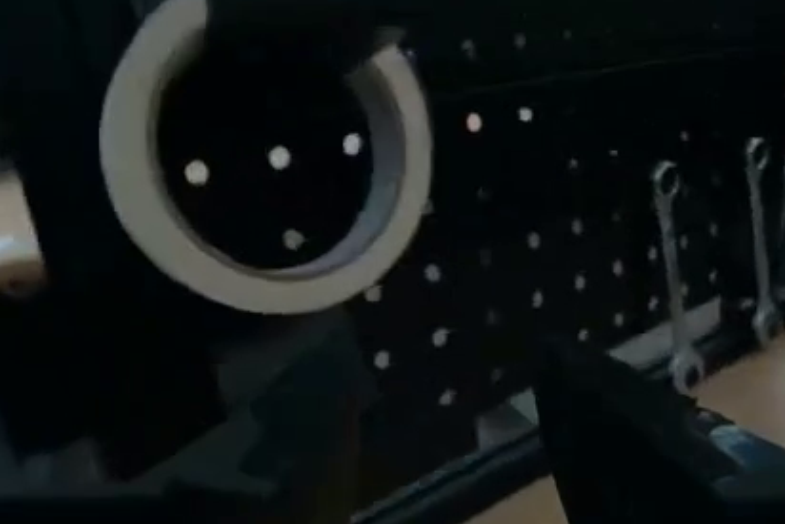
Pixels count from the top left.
TCP correction for the peg board at (593, 20): Right: 9.1 cm, then up: 6.1 cm.
the wrench at (686, 366) from gripper fingertips: 31.3 cm.
the peg board at (593, 20) depth along approach from the jaw tips: 23.8 cm.
